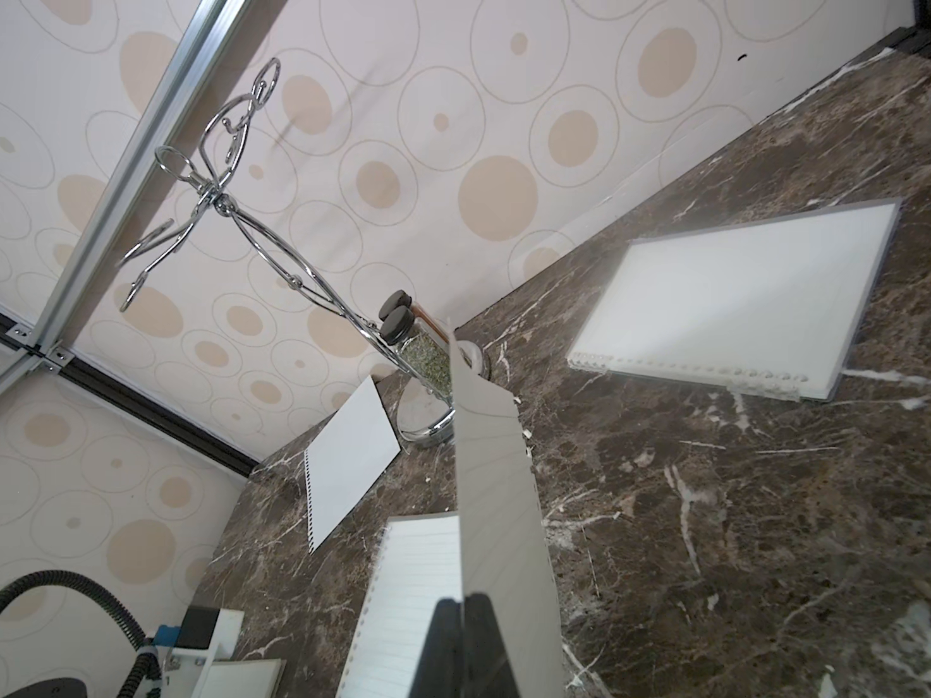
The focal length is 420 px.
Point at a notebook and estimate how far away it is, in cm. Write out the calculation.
Position in the image: (732, 306)
Endpoints: (619, 267), (865, 302)
Span in the image = √((865 - 619)² + (302 - 267)²) = 248 px
Real span ≈ 20.5 cm
Depth = focal length × real span / span in the image = 420 × 20.5 / 248 = 34.7 cm
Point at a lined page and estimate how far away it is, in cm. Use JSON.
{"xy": [416, 575], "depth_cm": 39.9}
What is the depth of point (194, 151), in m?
0.54
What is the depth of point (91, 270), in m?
0.61
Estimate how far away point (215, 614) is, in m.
0.36
